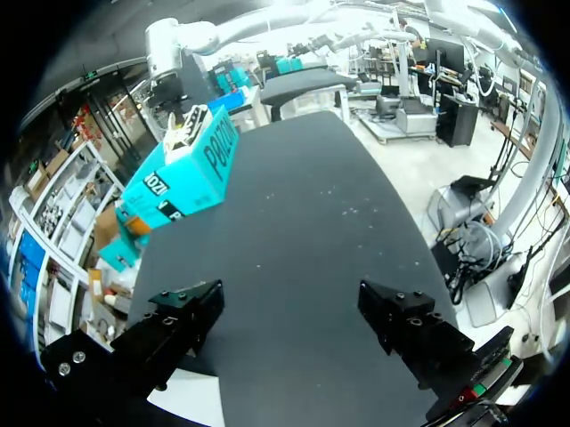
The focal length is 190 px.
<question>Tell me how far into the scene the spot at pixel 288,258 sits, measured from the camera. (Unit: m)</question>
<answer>0.313m</answer>
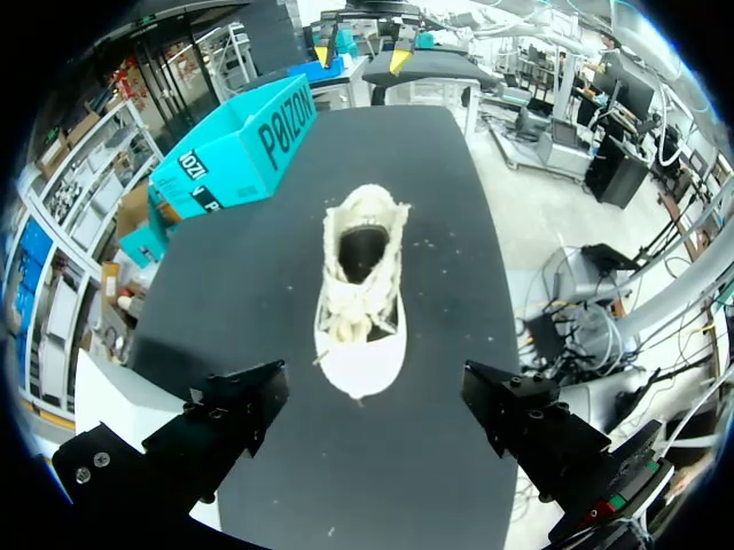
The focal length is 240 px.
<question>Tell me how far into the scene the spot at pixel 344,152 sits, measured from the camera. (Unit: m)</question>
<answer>0.467m</answer>
